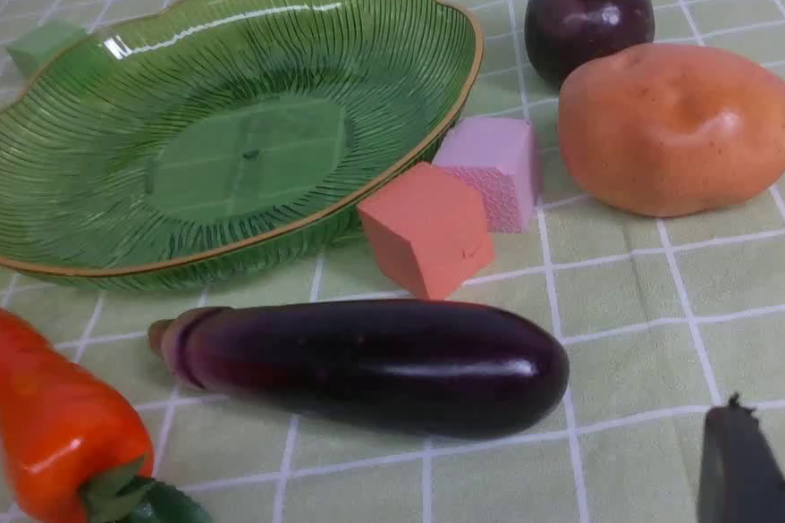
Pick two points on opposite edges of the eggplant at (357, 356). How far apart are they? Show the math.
Actual span ≈ 3.9 cm
Edge pixels: (352, 423), (363, 300)
Span in the image = sqrt((363 - 352)^2 + (423 - 300)^2) = 123 px
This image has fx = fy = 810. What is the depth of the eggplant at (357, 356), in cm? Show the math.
Distance from the camera = focal length * actual span / span in the image = 810 * 3.9 / 123 = 25.7 cm
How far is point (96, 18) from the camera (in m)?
0.581
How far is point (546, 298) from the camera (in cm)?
30.9
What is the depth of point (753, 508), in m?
0.086
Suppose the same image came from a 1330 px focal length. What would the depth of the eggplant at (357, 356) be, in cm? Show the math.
Distance from the camera = focal length * actual span / span in the image = 1330 * 3.9 / 123 = 42.2 cm
